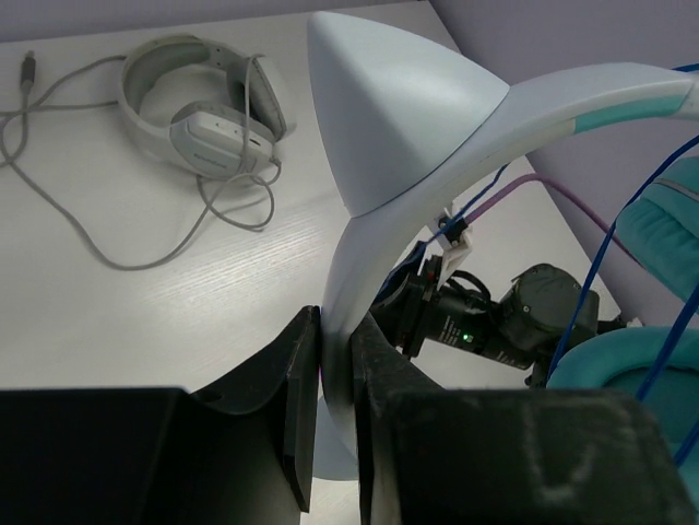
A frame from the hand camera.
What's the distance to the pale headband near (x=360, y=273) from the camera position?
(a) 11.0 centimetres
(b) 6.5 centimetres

a

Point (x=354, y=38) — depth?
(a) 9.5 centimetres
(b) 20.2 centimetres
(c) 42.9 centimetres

a

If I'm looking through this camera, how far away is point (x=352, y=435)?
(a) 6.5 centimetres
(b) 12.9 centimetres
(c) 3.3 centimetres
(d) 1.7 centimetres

b

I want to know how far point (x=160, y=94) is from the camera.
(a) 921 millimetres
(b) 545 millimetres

b

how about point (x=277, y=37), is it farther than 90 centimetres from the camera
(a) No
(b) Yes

a

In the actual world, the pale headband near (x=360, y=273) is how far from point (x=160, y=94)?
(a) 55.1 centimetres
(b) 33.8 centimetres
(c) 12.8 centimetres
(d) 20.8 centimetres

a

